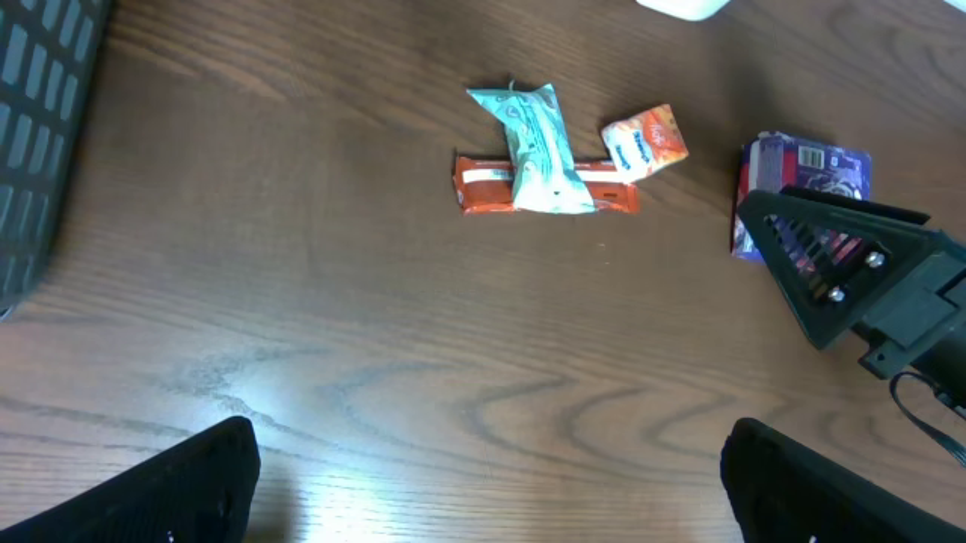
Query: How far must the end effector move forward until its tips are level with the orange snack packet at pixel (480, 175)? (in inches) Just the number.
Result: 12.8
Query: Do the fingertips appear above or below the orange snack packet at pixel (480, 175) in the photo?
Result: Below.
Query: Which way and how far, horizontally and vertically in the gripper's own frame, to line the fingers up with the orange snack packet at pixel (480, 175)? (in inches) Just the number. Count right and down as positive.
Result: -0.2, 1.3
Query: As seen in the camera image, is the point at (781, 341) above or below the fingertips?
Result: Above.
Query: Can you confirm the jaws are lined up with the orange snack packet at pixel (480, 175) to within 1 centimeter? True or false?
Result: False.
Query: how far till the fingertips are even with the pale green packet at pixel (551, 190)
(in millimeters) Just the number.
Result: 296
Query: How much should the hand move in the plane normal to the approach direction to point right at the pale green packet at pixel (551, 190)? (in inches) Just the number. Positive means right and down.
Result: 2.0, 1.5
